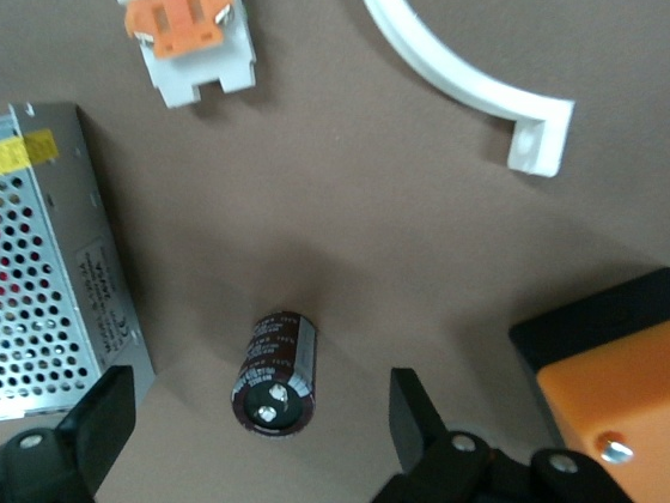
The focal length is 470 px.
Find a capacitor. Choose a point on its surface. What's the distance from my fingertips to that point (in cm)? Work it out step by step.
Where the fingertips would meet: pixel (261, 396), depth ≈ 16.4 cm
Capacitor: pixel (274, 370), depth ≈ 16.0 cm
Ahead = object depth − fingertip depth = 16.0 − 16.4 = -0.4 cm
Right of the fingertips ≈ 0.5 cm
Down from the fingertips ≈ -1.0 cm
Distance = √(ahead² + right² + down²) = √((-0.4)² + 0.5² + (-1.0)²) = 1.2 cm
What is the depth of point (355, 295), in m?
0.198
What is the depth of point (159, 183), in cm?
19.1
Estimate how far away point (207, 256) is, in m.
0.198
